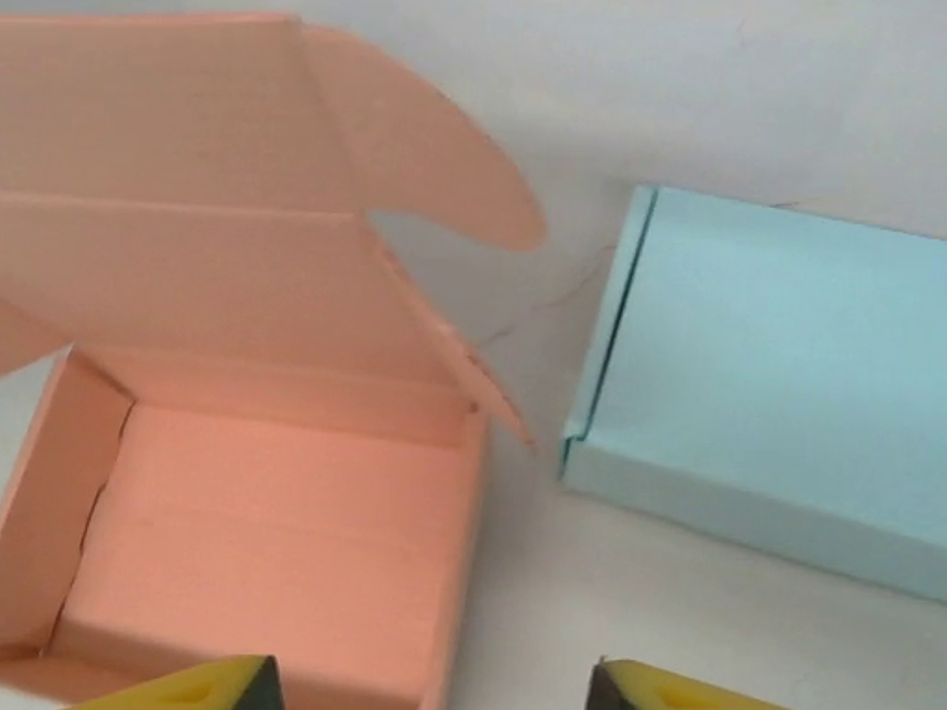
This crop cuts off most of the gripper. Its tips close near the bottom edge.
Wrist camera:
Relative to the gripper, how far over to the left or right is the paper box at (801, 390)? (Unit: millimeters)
right 111 millimeters
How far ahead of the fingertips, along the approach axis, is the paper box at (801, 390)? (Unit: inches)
5.2 inches
